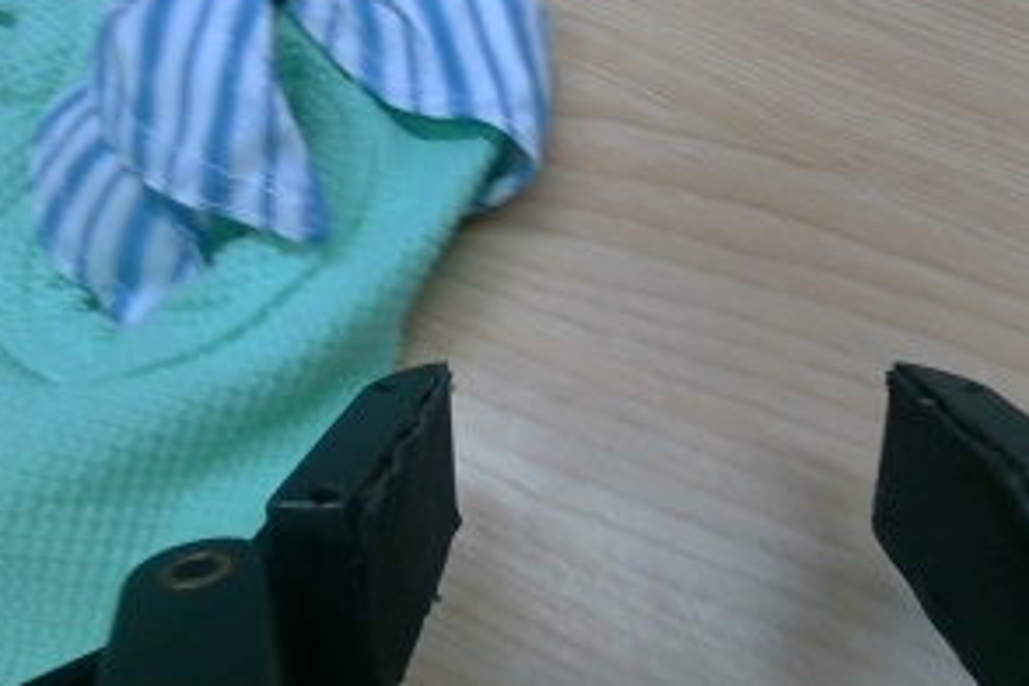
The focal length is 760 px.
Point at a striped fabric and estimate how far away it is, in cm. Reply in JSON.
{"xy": [169, 148], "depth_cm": 12.2}
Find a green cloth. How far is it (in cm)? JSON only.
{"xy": [82, 442], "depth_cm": 11.4}
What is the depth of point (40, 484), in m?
0.112
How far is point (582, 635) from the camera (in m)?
0.108
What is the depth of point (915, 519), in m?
0.088
